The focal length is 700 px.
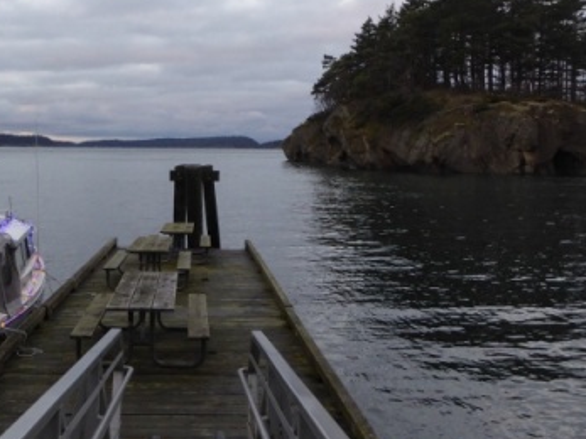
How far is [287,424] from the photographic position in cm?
436

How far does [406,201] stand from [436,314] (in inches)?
1227

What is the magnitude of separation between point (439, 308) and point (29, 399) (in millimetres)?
14186

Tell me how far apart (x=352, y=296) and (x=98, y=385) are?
17265 millimetres

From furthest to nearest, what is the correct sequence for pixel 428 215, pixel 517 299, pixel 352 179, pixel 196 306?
pixel 352 179
pixel 428 215
pixel 517 299
pixel 196 306

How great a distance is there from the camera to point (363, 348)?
1647 cm

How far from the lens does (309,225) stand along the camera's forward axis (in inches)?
1587

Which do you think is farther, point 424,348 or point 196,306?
point 424,348

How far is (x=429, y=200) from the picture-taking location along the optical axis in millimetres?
50920

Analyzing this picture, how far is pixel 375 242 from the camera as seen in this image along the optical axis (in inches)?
1299

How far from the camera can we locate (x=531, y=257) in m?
28.9

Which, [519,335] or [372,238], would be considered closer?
[519,335]

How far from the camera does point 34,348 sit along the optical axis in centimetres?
1040

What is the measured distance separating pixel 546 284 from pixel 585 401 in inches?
441

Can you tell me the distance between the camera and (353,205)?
50035 millimetres

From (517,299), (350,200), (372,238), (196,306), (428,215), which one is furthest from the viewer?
(350,200)

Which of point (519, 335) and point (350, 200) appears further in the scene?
point (350, 200)

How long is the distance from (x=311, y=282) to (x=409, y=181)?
154 ft

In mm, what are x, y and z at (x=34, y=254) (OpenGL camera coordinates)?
(-6301, -853, -16674)

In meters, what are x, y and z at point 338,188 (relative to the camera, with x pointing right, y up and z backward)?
(4.10, 2.90, -65.52)

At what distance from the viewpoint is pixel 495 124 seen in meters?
76.5

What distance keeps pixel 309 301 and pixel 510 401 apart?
28.7 ft

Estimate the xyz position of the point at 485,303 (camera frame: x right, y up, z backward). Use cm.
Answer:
(555, -242, -2129)
